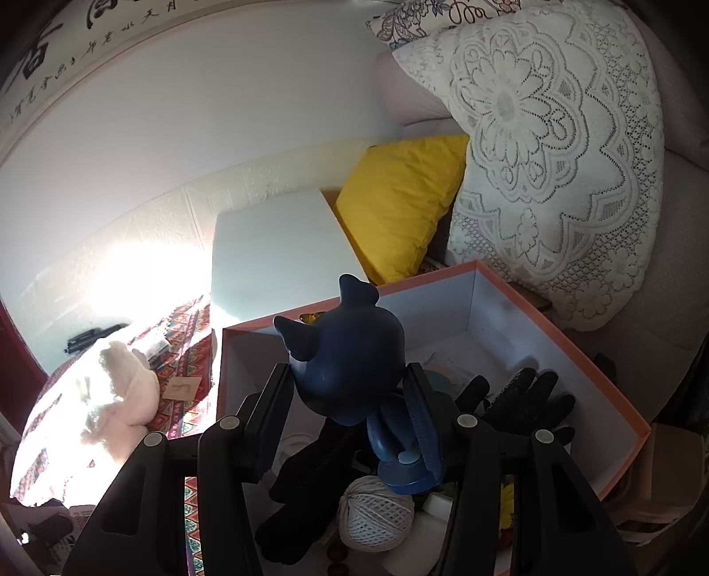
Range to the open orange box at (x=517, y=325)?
0.27 meters
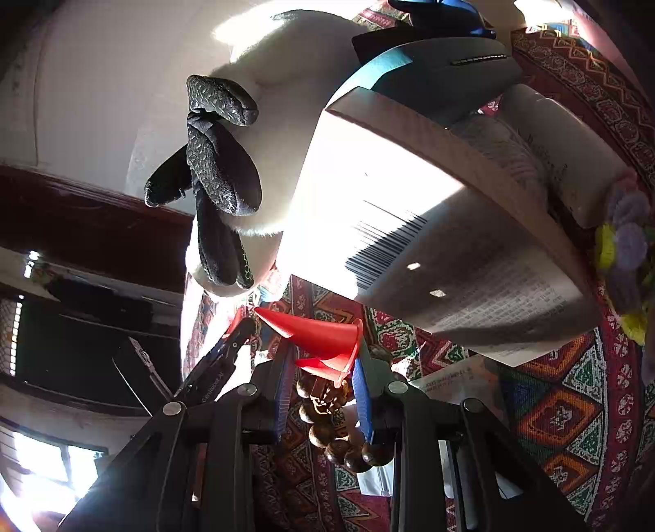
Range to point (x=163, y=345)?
1.96 meters
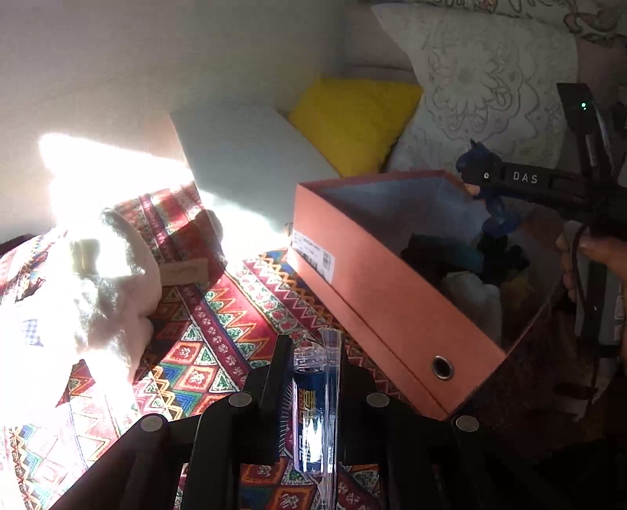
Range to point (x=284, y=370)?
0.08 meters
